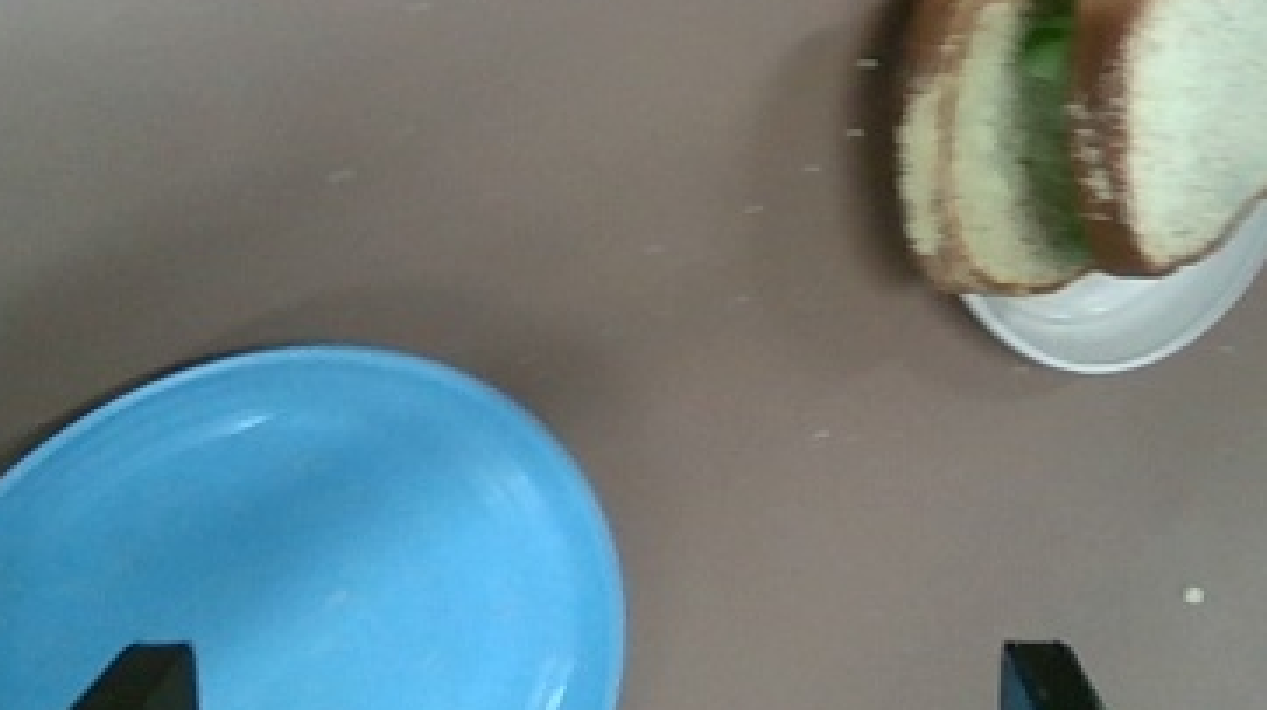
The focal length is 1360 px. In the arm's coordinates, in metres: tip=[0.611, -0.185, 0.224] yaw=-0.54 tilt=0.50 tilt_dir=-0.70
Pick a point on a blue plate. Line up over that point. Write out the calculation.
Blue plate: pixel (379, 554)
Where the gripper would land: (242, 276)
Error right in the picture ≈ 0.030 m
Error up in the picture ≈ -0.085 m
Picture right, in the arm's axes = (cos(yaw), sin(yaw)) = (cos(-0.54), sin(-0.54)) = (0.858, -0.514)
Picture up, in the arm's axes = (-sin(yaw), cos(yaw)) = (0.514, 0.858)
Move = error right · picture right + error up · picture up = 0.030 · (0.858, -0.514) + (-0.085) · (0.514, 0.858) = (-0.018, -0.088) m
Target = tip + move = (0.611, -0.185) + (-0.018, -0.088) = (0.593, -0.273) m
Length of the move = √((-0.018)² + (-0.088)²) = 0.090 m
Already lined up (within 0.02 m)? 0.090 ≥ 0.02, so no
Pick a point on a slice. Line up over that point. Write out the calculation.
Slice: pixel (1188, 99)
Where the gripper would land: (242, 276)
Error right in the picture ≈ 0.274 m
Error up in the picture ≈ 0.033 m
Picture right, in the arm's axes = (cos(yaw), sin(yaw)) = (cos(-0.54), sin(-0.54)) = (0.858, -0.514)
Picture up, in the arm's axes = (-sin(yaw), cos(yaw)) = (0.514, 0.858)
Move = error right · picture right + error up · picture up = 0.274 · (0.858, -0.514) + 0.033 · (0.514, 0.858) = (0.252, -0.113) m
Target = tip + move = (0.611, -0.185) + (0.252, -0.113) = (0.863, -0.298) m
Length of the move = √(0.252² + (-0.113)²) = 0.276 m
Already lined up (within 0.02 m)? 0.276 ≥ 0.02, so no
